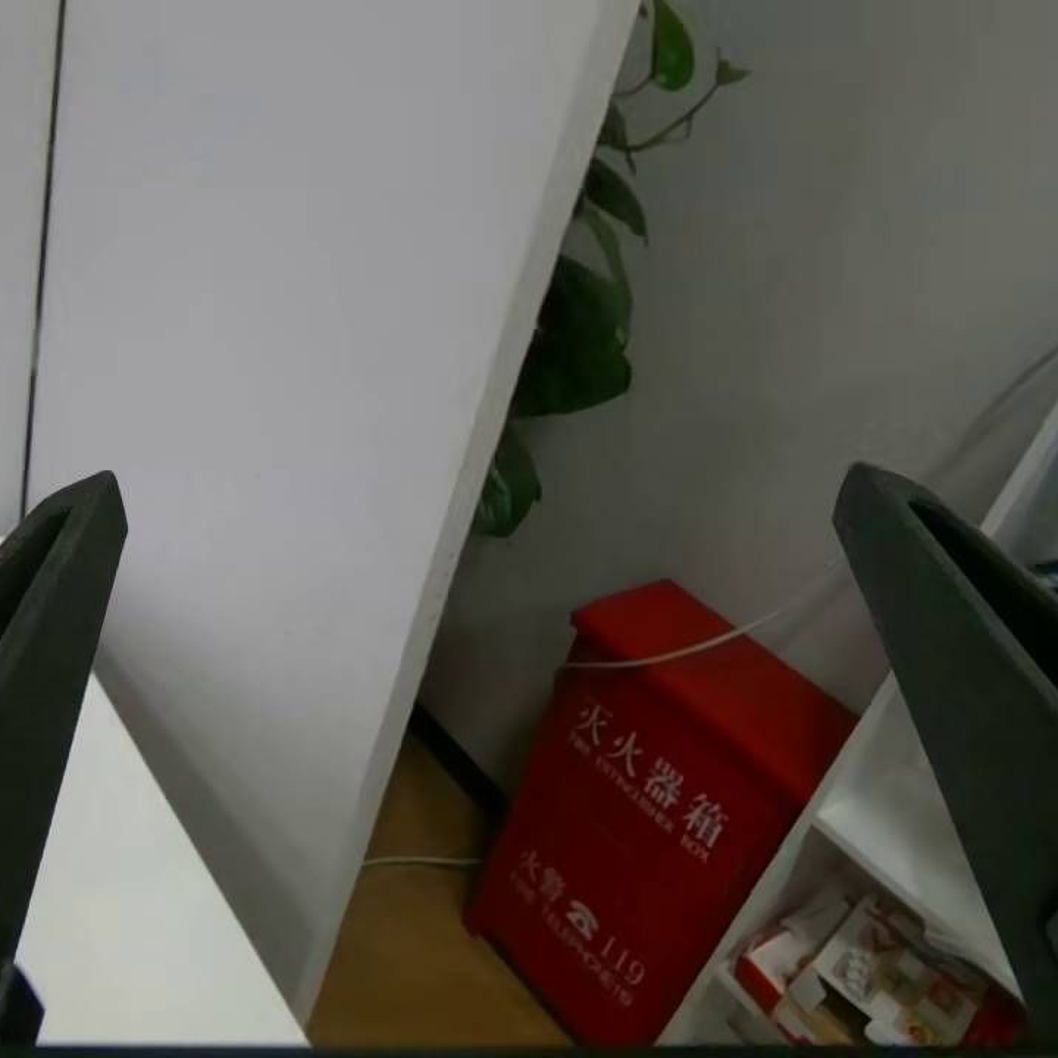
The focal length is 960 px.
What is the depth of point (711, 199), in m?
1.155
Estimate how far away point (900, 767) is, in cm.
102.4
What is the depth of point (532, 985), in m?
1.358
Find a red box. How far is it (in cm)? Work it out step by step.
Pixel: (685, 747)
Opposite edges: (533, 755), (748, 892)
Size in pixels = sqrt((748 - 533)^2 + (892 - 755)^2) = 255 px
Actual size ≈ 31.8 cm
Depth = focal length * actual size / size in pixels = 960 * 31.8 / 255 = 119.7 cm
